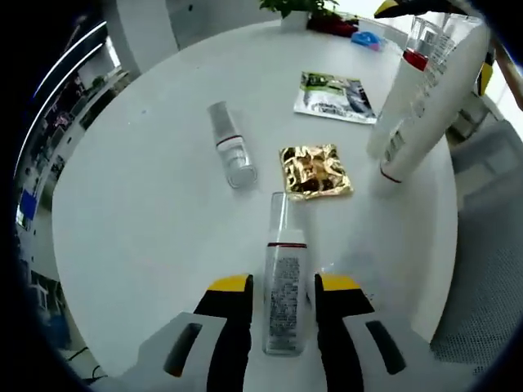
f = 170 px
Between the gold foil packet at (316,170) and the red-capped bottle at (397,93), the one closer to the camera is the red-capped bottle.
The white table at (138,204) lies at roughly 16.0 cm from the camera.
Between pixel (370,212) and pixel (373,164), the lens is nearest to pixel (370,212).
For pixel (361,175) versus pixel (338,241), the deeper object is pixel (361,175).
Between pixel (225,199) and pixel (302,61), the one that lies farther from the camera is pixel (302,61).
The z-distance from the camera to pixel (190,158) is 18.2 cm.
